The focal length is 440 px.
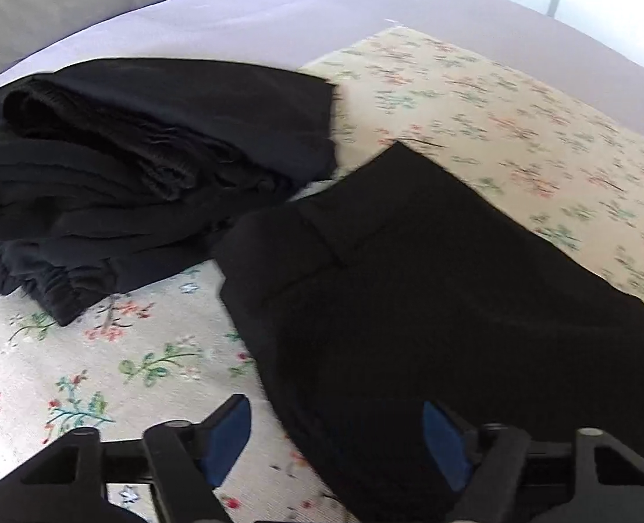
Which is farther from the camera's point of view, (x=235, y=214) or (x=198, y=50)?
(x=198, y=50)

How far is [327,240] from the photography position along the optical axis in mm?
243

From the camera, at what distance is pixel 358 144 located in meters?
0.34

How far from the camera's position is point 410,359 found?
0.648 ft

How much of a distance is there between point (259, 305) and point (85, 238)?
3.98 inches

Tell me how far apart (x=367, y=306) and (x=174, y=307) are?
10.4cm

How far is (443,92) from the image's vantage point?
1.418 feet

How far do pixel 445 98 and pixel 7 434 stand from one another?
18.37 inches

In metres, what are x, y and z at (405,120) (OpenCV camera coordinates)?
(0.075, -0.131, 0.377)

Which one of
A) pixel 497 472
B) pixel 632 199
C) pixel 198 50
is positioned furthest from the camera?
pixel 198 50

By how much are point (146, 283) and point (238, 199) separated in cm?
7.3

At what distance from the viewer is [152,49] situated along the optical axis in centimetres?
44.2

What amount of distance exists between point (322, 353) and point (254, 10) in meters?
0.57

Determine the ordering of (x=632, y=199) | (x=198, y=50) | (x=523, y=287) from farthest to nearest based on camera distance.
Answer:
1. (x=198, y=50)
2. (x=632, y=199)
3. (x=523, y=287)

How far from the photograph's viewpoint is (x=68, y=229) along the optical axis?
0.19 meters

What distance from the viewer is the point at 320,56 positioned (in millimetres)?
461

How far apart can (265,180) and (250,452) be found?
6.00 inches

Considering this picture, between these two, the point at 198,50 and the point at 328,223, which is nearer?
the point at 328,223

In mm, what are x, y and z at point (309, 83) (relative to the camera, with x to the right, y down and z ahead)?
(-12, -160, 364)

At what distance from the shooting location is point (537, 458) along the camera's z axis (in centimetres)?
8.1

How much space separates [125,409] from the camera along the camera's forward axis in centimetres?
18.2

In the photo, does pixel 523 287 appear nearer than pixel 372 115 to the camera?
Yes

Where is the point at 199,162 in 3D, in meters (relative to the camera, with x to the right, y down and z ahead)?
(-0.065, -0.054, 0.220)
